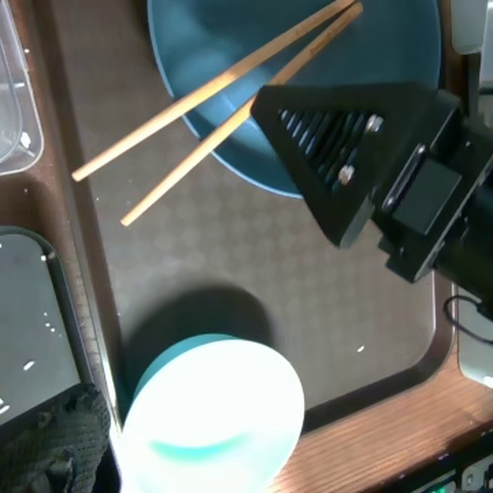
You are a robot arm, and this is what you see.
In the gripper's forward direction, the gap from the tips to the large dark-blue round plate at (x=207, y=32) measures 248 millimeters.
Measured from the fingertips in the gripper frame, the wooden chopstick at (x=226, y=129) lies 47 millimeters to the left, 21 millimeters up and 185 millimeters forward.
The alignment correction needed for the large dark-blue round plate in the gripper frame is 66 millimeters to the left and 71 millimeters up.
